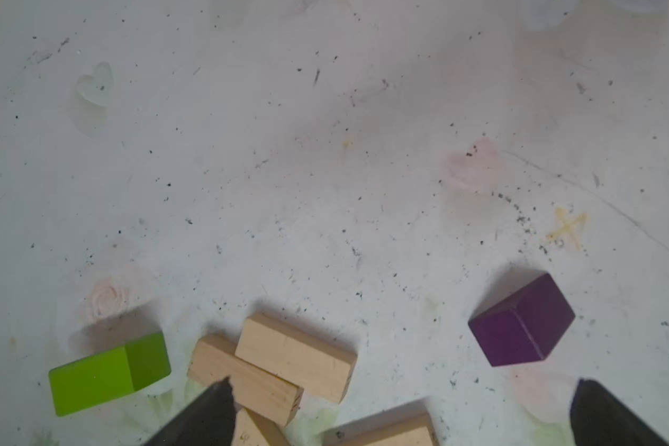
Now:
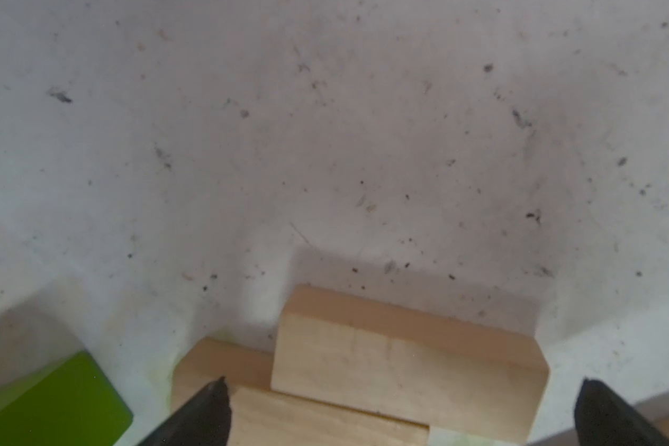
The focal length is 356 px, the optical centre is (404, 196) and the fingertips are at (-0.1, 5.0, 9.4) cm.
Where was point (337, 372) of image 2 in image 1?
[264, 351]
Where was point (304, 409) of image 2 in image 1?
[247, 368]
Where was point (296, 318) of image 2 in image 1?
[251, 322]
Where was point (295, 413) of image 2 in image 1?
[243, 370]
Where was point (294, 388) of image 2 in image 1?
[244, 356]
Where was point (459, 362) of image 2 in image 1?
[314, 352]
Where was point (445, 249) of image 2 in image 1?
[322, 304]
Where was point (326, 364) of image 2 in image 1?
[259, 346]
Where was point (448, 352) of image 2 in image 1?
[309, 347]
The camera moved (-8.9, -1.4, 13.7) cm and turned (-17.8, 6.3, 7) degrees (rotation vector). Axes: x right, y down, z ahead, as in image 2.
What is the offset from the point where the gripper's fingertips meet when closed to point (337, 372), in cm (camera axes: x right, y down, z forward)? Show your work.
Same point in image 1: (264, 351)
Lens distortion: small
Without the rotation = (264, 351) rotated by (17.8, -6.3, -7) degrees = (244, 253)
Shift in y = 253 - 372 = -119 px
Pixels from centre = 253 - 196 = 57 px
Depth = (focal length * move down - pixels from centre * move ahead) / shift = (356 * (-1.4) - 57 * 13.7) / (-119) = (-498.4 - 780.9) / (-119) = -1279.3 / (-119) = 10.8 cm
Right of the camera ~ -2.0 cm
Down from the camera ~ 5.0 cm
Offset = (right, down, depth) - fingertips = (-2.0, 5.0, 10.8) - (-0.1, 5.0, 9.4) = (-1.9, 0.0, 1.4) cm
Between the fingers? maybe
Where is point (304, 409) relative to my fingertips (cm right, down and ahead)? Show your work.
Same point in image 1: (247, 368)
Lens distortion: small
Without the rotation = (247, 368) rotated by (17.8, -6.3, -7) degrees = (232, 270)
Shift in y = 270 - 409 = -139 px
Pixels from centre = 270 - 196 = 74 px
Depth = (focal length * move down - pixels from centre * move ahead) / shift = (356 * (-1.4) - 74 * 13.7) / (-139) = (-498.4 - 1013.8) / (-139) = -1512.2 / (-139) = 10.9 cm
Right of the camera ~ -3.1 cm
Down from the camera ~ 6.1 cm
Offset = (right, down, depth) - fingertips = (-3.1, 6.1, 10.9) - (-0.1, 5.0, 9.4) = (-3.0, 1.1, 1.5) cm
Between the fingers? maybe
